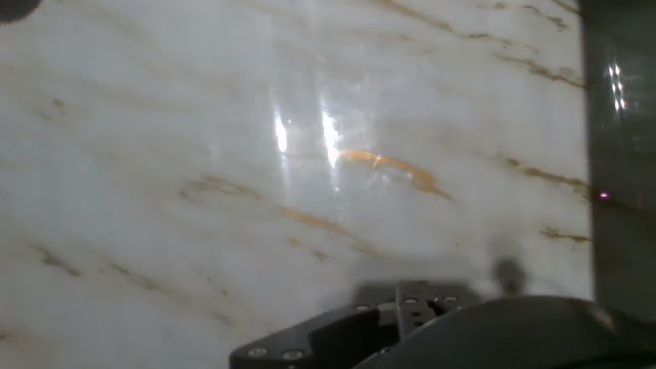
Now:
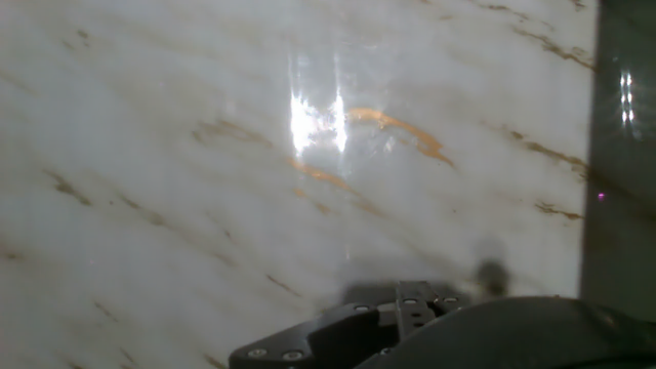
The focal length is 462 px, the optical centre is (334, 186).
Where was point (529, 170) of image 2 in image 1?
[529, 197]
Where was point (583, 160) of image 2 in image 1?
[584, 180]
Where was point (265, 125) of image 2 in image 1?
[254, 176]
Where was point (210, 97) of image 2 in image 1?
[194, 154]
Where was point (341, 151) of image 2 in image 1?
[333, 194]
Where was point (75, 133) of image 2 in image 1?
[59, 204]
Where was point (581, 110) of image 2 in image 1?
[576, 130]
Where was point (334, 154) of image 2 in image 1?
[326, 198]
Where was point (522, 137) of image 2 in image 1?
[518, 164]
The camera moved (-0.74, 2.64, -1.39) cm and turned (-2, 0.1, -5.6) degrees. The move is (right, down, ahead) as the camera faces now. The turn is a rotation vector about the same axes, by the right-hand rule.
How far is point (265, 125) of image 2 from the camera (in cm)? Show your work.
In image 1: (254, 176)
Lens distortion: small
With the camera's turn undone = (254, 176) rotated by (2, -0.1, 5.6) degrees = (255, 152)
Disparity in y = 152 - 125 = 27 px
Pixels from centre = 152 - 186 = -34 px
Depth = (focal length * move down - pixels from centre * move ahead) / disparity = (462 * 2.64 - (-34) * (-1.39)) / 27 = (1219.68 - 47.26) / 27 = 1172.42 / 27 = 43.4 cm
